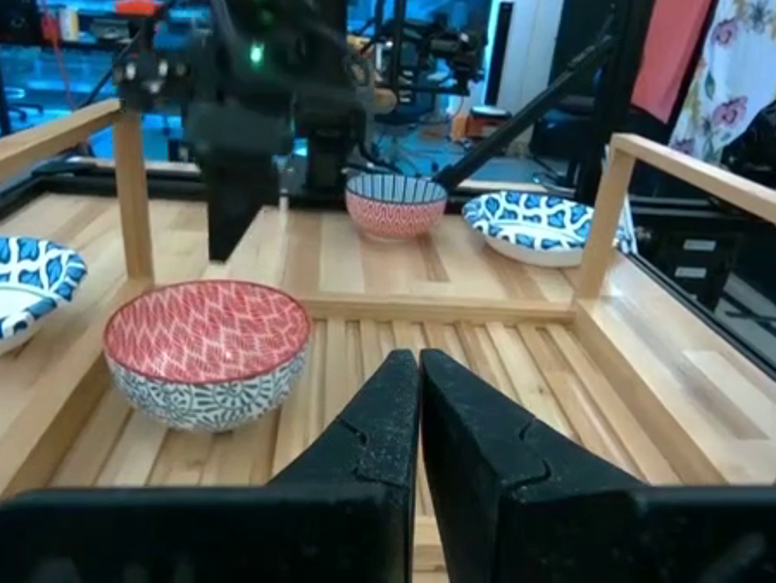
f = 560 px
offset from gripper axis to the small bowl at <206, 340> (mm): 117 to the left, 109 down
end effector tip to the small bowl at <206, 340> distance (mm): 285
